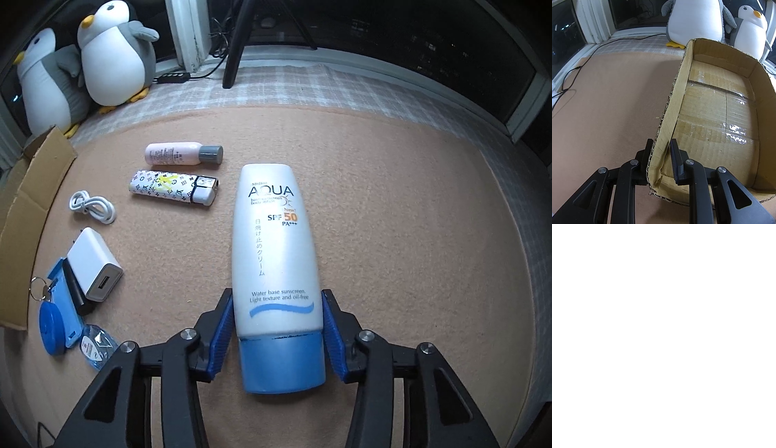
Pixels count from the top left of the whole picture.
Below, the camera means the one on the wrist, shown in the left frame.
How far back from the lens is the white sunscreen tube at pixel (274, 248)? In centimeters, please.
10.7 cm

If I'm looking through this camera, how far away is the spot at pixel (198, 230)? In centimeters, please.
14.3 cm

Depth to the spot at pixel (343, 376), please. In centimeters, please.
6.4 cm

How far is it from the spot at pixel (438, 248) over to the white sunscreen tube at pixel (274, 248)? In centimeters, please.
13.9 cm

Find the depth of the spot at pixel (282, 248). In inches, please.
4.2 in

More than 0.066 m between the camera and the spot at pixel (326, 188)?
Yes

